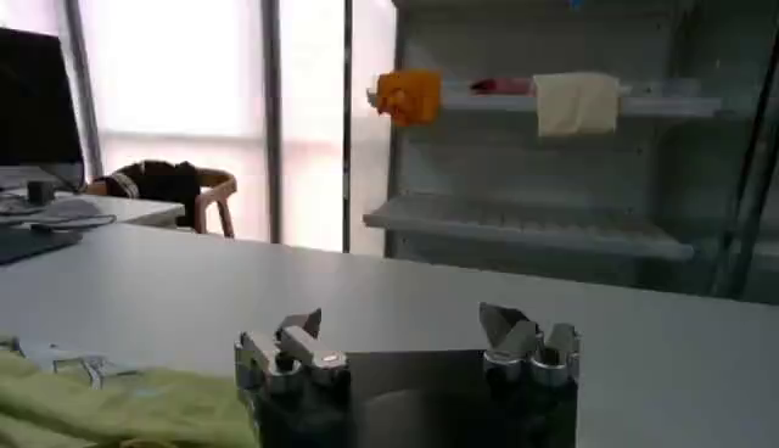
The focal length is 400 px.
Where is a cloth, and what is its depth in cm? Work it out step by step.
Position in the image: (577, 96)
Endpoints: (537, 104), (618, 104)
Size in the image = 618 − 537 = 81 px
Real size ≈ 19.7 cm
Depth = focal length × real size / size in the image = 400 × 19.7 / 81 = 97.3 cm
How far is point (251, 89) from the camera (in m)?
1.97
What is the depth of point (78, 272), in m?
0.58
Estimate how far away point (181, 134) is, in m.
2.17
